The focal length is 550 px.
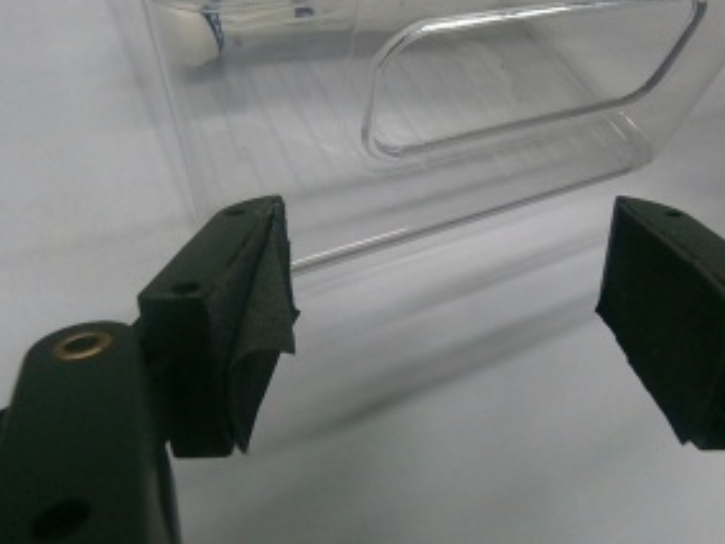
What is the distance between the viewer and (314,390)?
13.4 cm

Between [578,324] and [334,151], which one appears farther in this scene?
[334,151]

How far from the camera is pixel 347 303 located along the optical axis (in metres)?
0.15

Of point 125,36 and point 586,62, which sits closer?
point 125,36

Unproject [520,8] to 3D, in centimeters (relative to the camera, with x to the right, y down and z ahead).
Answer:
(2.9, -4.9, 10.0)

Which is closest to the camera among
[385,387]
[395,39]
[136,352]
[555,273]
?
[136,352]

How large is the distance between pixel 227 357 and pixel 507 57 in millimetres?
180

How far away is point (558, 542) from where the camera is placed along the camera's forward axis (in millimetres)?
119

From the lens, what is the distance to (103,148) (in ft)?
0.55

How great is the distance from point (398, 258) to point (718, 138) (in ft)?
0.47

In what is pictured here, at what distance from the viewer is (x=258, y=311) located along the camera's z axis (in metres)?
0.09

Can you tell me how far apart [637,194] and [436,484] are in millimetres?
121

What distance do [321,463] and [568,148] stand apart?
134mm

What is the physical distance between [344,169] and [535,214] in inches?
2.42

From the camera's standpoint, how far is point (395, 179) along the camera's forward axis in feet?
0.56

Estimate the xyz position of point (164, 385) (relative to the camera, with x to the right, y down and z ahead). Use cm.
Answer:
(-2.6, 1.5, 7.6)

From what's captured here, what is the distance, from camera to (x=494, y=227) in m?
0.17

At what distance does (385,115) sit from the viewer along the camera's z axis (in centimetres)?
18.6

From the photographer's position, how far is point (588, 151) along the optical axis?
0.19 metres

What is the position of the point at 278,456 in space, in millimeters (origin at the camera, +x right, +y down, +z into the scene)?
(-18, 41, 125)

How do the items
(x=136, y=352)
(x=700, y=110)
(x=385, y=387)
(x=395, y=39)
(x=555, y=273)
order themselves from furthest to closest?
(x=700, y=110) > (x=555, y=273) > (x=385, y=387) > (x=395, y=39) > (x=136, y=352)

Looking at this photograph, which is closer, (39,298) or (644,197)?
(39,298)

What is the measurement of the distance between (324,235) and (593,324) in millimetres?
81
